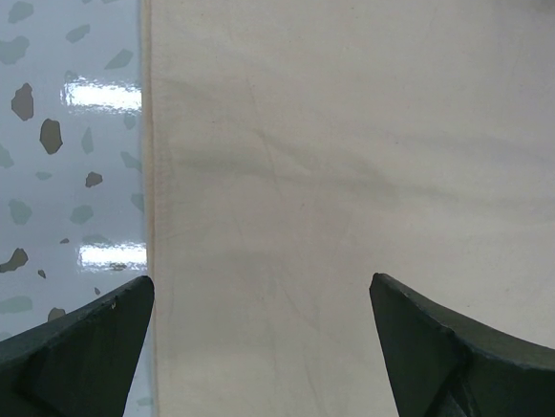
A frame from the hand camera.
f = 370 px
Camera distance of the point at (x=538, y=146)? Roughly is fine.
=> 29 centimeters
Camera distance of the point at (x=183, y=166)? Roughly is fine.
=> 24 centimeters
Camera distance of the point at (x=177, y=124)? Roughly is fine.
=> 24 centimeters
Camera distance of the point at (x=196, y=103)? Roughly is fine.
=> 24 centimeters
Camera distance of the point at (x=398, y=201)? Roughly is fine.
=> 27 centimeters
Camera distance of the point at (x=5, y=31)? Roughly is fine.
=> 21 centimeters
